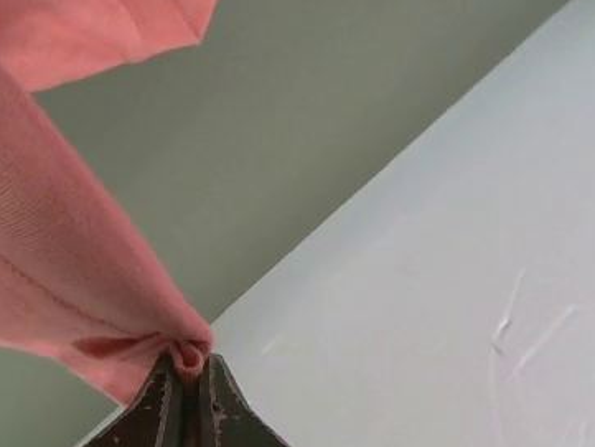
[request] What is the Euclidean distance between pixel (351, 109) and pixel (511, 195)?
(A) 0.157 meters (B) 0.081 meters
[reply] A
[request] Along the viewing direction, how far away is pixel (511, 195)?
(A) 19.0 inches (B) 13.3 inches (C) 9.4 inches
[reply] A
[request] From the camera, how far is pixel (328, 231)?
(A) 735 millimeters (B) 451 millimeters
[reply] B
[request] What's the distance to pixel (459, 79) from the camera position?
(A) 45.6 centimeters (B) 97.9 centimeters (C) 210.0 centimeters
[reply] A
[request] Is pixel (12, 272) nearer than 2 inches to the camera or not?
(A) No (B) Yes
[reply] A
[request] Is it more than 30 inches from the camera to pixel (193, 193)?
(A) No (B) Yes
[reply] A
